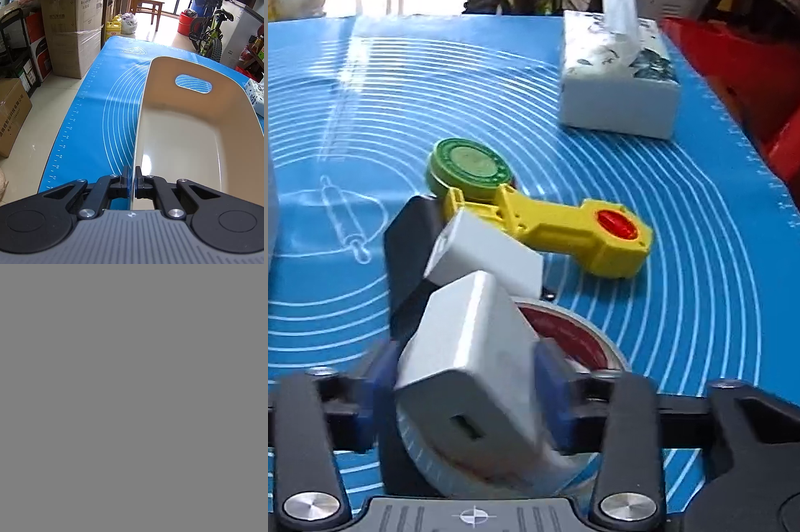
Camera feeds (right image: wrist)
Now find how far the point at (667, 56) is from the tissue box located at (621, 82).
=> 6.1 centimeters.
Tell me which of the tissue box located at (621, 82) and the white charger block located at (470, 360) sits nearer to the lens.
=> The white charger block.
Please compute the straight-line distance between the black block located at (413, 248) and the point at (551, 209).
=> 7.4 centimeters.
